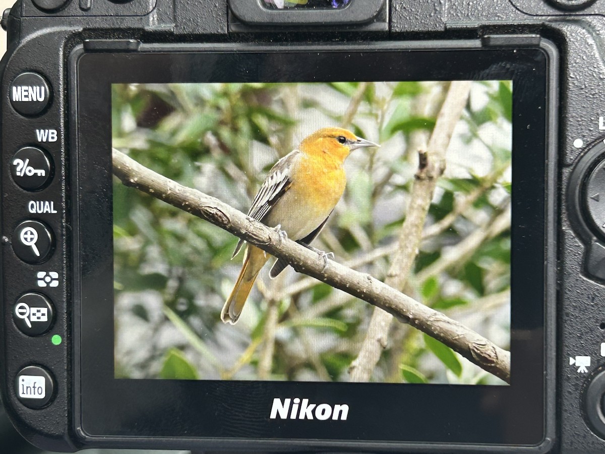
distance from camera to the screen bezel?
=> Roughly 12.6 centimetres.
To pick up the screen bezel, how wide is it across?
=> My estimate is 7.6 centimetres.
